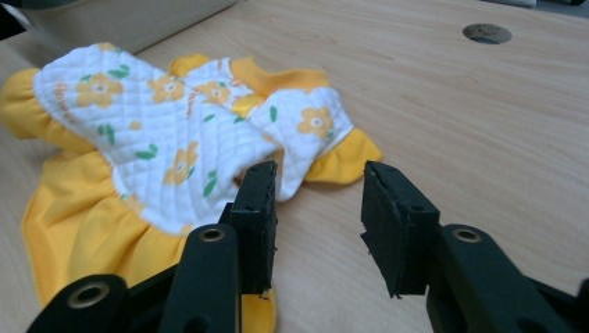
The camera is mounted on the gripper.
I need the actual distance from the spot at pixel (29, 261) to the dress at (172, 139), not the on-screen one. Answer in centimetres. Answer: 12
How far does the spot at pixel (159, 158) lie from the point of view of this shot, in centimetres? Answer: 20
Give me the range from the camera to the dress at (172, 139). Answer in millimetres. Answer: 200
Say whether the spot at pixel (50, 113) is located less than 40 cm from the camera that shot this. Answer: yes
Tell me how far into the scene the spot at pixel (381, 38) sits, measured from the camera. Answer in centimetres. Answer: 35
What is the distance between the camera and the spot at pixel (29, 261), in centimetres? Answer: 19
